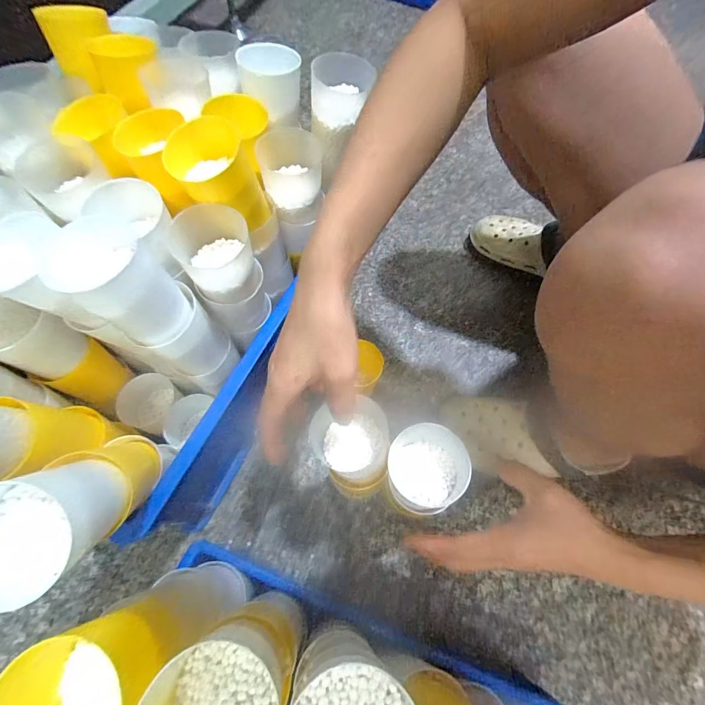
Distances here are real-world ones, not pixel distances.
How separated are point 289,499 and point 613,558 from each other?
1.151ft

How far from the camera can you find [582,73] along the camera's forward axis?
0.326 metres

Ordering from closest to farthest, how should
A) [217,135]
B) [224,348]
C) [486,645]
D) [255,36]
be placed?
1. [217,135]
2. [224,348]
3. [486,645]
4. [255,36]

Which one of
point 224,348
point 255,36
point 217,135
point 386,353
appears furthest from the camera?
point 255,36

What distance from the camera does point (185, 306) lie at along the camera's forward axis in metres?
0.306

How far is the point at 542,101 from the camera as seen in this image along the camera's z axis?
34.3 cm

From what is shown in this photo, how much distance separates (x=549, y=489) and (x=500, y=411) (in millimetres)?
203

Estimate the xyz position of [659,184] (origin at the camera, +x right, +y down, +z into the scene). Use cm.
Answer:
(13.9, -7.6, 16.4)

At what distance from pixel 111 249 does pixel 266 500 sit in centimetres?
33.9

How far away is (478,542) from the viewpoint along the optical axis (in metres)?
0.294

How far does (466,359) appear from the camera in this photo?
57.3 centimetres

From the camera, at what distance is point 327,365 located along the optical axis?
248 millimetres

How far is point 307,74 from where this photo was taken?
34.16 inches

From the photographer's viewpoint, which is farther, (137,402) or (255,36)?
(255,36)

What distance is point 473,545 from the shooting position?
29.4 cm

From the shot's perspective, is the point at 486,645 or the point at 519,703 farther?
the point at 486,645

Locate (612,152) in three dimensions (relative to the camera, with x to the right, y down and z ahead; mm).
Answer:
(261, -200, 363)

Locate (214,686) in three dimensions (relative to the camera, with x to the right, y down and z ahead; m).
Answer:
(-0.073, 0.178, 0.193)

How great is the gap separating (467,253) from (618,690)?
0.618 metres

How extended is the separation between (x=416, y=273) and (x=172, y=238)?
429 mm

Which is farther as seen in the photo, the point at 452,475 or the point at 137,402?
the point at 137,402

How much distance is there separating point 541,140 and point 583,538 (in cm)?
36.7

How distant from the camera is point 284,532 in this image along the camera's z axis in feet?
1.514
